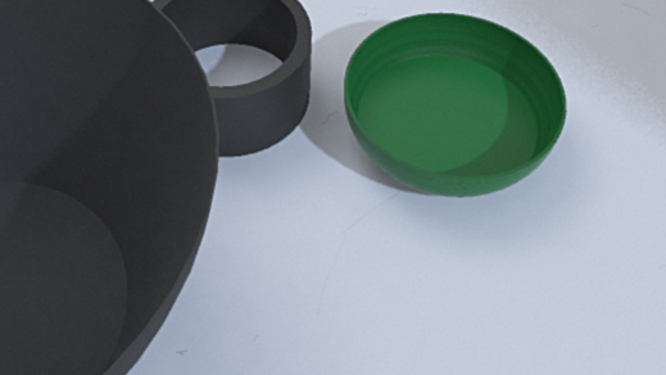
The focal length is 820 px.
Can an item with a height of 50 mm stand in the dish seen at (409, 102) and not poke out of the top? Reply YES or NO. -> NO.
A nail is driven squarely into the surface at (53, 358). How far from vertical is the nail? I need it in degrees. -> 0
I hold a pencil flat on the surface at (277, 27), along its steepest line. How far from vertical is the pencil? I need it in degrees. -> 0
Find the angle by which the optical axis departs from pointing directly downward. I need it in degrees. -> 35
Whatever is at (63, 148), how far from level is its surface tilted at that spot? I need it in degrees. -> 62
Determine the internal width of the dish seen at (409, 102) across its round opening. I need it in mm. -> 110
